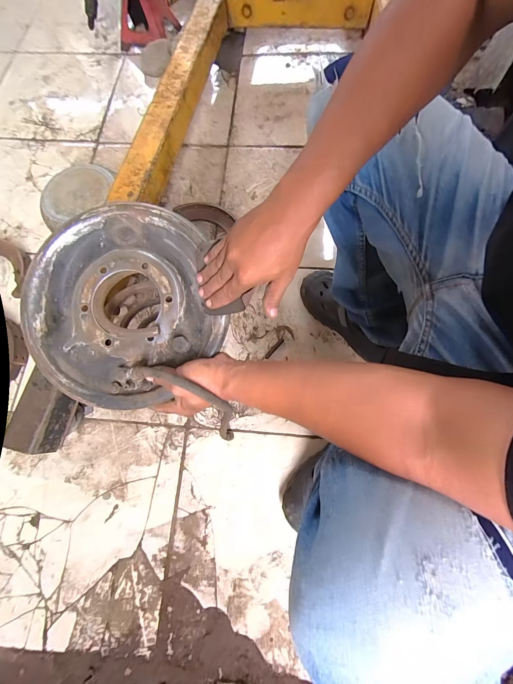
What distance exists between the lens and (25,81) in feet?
2.985

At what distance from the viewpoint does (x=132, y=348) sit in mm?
381

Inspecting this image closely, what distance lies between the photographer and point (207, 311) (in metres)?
0.370

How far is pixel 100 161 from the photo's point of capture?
842 millimetres

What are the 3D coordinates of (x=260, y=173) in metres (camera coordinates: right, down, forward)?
(0.012, -0.492, 0.827)

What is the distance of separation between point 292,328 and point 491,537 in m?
0.527

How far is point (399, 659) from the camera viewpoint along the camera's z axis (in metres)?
0.152

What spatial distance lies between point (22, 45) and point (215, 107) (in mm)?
712

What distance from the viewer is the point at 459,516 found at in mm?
189

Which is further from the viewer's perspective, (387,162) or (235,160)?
(235,160)

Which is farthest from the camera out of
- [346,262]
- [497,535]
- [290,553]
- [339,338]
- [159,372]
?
[339,338]

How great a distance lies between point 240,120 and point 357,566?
3.597 ft

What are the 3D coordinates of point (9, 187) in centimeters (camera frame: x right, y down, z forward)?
(-69.7, -43.5, 81.0)

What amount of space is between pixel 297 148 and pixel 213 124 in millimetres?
272

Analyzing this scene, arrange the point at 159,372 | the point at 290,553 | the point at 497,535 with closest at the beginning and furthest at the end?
the point at 497,535 → the point at 159,372 → the point at 290,553

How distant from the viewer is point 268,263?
0.297m

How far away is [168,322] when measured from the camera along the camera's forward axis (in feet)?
1.251

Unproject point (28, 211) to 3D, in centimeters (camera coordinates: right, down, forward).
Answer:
(-62.0, -35.5, 78.3)

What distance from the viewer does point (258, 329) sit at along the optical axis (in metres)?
0.679

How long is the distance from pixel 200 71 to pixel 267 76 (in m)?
0.390

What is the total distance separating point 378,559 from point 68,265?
466 mm

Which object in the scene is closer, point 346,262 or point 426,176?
point 426,176

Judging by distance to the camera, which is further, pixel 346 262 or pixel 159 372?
pixel 346 262
